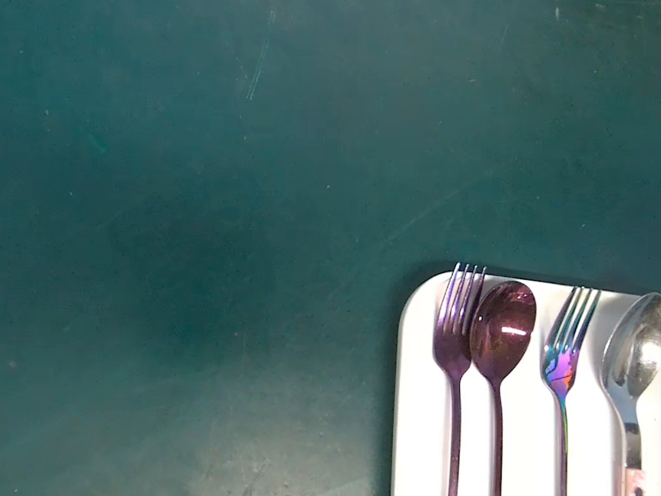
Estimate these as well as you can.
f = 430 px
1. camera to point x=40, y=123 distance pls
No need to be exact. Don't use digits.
nine inches
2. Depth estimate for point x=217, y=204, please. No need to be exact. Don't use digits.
nine inches
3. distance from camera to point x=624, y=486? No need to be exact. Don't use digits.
eleven inches
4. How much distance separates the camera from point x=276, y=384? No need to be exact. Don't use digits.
nine inches
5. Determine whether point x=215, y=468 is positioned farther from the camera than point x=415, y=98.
no
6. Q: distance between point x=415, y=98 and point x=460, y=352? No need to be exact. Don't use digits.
six inches
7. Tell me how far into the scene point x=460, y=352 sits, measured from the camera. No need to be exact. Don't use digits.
ten inches
